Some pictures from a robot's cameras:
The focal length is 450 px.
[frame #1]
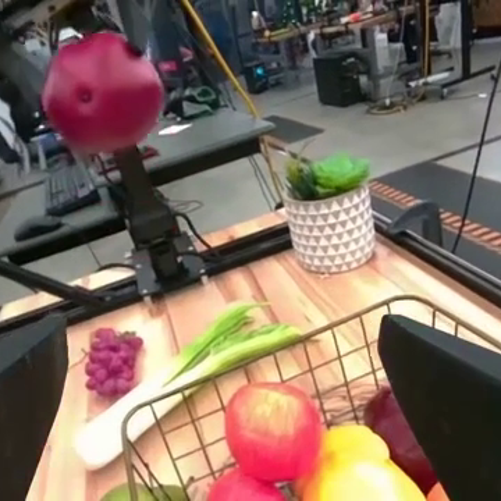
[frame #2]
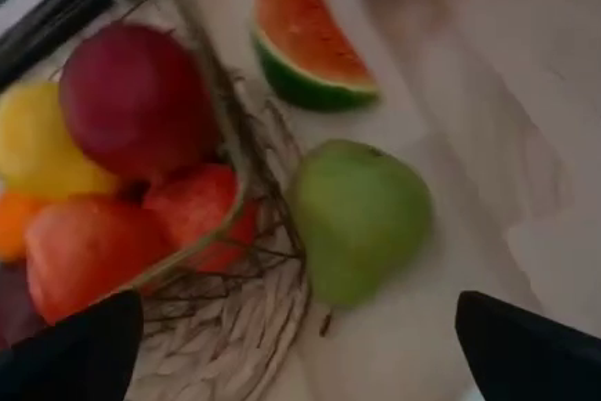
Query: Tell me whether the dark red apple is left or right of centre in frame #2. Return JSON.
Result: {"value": "left"}
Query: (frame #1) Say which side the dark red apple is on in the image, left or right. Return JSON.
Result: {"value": "left"}
